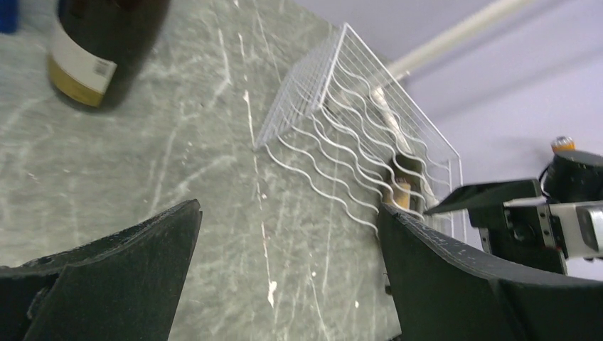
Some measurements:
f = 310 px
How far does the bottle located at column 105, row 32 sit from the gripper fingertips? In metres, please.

0.211 m

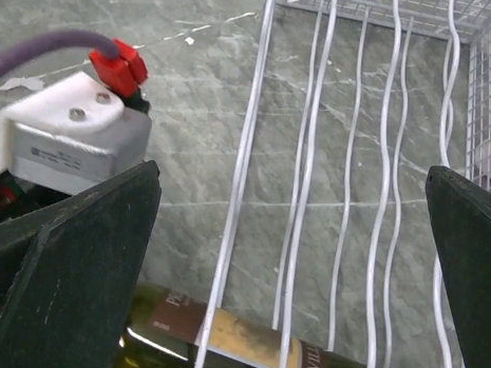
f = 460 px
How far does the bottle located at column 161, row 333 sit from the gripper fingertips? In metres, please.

0.141 m

